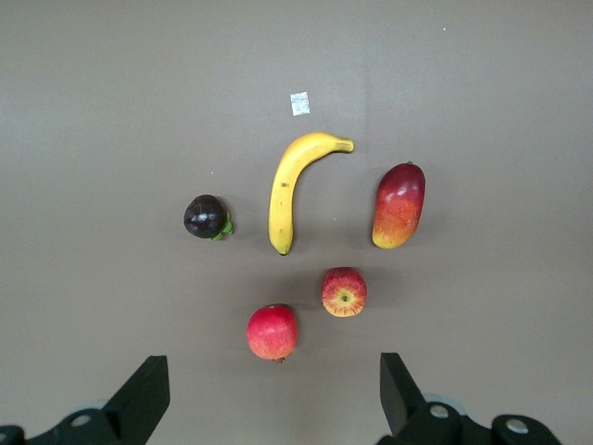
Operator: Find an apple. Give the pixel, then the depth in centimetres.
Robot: (343, 291), 50 cm
